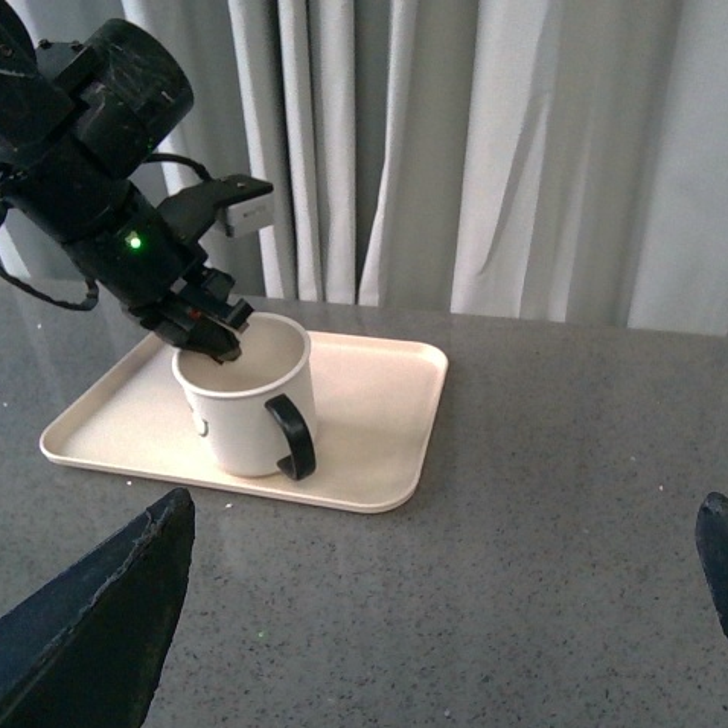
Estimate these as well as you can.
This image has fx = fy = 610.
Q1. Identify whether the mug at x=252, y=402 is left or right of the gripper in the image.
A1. left

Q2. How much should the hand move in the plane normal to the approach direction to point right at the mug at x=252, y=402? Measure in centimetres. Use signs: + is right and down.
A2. [-10.2, 14.4]

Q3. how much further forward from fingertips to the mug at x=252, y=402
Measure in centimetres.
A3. 25.4

